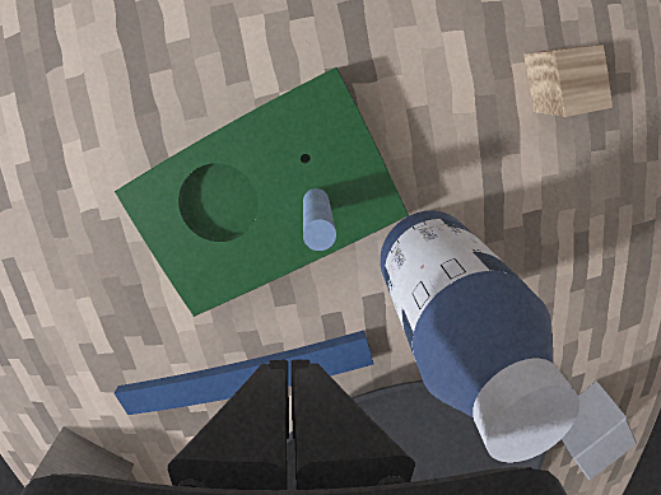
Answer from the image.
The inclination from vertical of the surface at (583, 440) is 1 deg.
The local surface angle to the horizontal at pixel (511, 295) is 64 deg.
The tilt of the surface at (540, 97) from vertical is 0 deg.
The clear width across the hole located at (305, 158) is 0.005 metres.
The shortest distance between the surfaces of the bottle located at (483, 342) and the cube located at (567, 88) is 0.071 metres.
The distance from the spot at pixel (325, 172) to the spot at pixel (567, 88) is 0.120 metres.
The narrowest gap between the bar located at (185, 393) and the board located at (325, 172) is 0.044 metres.
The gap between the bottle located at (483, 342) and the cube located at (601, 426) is 0.151 metres.
